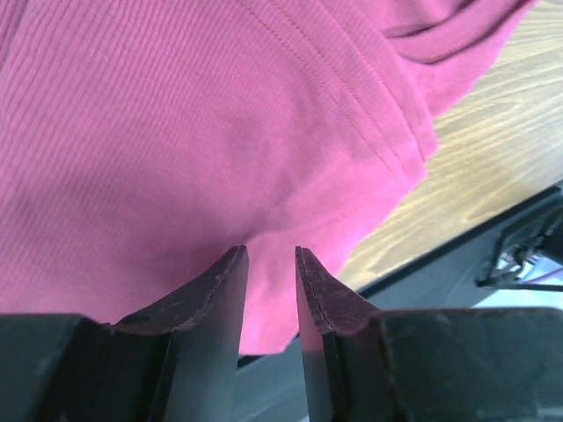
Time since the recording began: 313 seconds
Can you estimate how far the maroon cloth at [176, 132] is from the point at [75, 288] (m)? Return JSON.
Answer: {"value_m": 0.067}
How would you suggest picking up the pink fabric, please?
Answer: Pinch an edge and lift gently
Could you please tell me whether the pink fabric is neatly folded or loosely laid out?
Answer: The pink fabric is loosely laid out with some wrinkles.
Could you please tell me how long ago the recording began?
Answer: 313 seconds
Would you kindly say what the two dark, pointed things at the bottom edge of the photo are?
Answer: The gripper's fingers
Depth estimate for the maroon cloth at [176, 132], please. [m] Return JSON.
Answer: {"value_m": 0.111}
